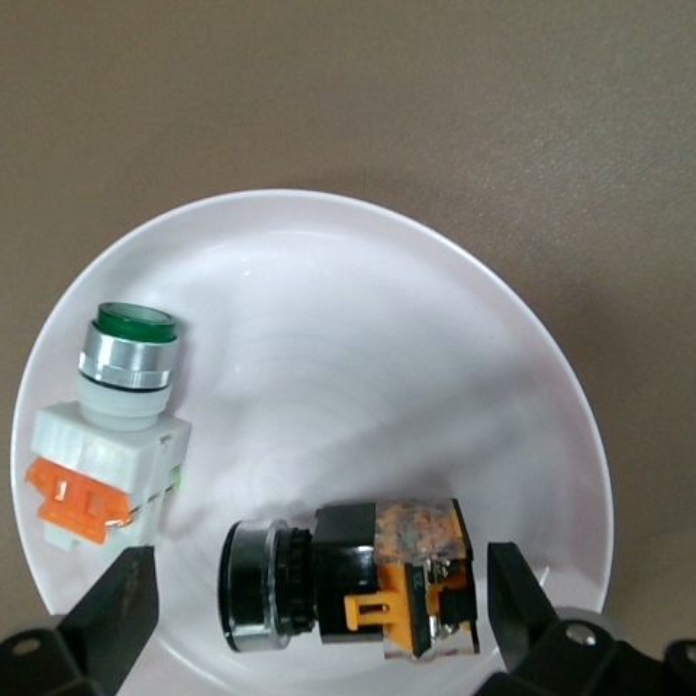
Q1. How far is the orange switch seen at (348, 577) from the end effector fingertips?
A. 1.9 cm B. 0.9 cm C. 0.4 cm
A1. A

